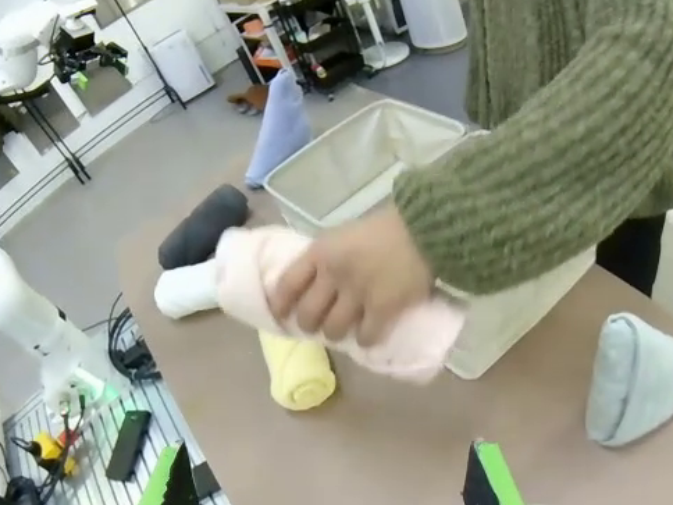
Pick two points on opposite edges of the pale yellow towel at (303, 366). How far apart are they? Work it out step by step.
Real size ≈ 7.8 cm
Edges: (270, 373), (329, 361)
Size in pixels = √((329 - 270)² + (373 - 361)²) = 60 px
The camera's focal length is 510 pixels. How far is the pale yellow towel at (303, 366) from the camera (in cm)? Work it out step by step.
Depth = focal length × real size / size in pixels = 510 × 7.8 / 60 = 66.3 cm
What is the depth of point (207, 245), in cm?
95.1
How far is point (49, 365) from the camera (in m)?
0.985
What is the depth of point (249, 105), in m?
3.383
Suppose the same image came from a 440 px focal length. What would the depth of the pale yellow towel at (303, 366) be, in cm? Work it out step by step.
Depth = focal length × real size / size in pixels = 440 × 7.8 / 60 = 57.2 cm
